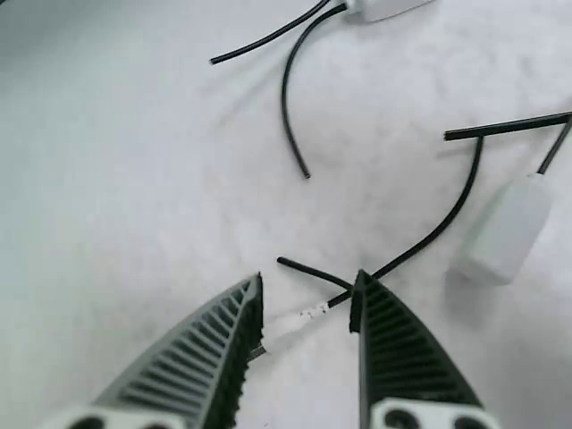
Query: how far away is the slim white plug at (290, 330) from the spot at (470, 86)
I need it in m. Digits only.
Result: 0.16
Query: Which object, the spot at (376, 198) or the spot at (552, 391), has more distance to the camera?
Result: spot at (376, 198)
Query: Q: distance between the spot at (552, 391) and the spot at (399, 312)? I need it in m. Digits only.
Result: 0.12
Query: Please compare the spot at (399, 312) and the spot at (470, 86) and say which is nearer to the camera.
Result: spot at (399, 312)
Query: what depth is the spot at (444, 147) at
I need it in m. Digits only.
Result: 0.22
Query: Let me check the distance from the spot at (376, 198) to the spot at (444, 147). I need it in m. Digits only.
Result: 0.05
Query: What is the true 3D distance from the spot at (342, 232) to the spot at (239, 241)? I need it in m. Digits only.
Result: 0.06
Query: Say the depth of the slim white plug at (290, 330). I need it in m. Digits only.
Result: 0.21
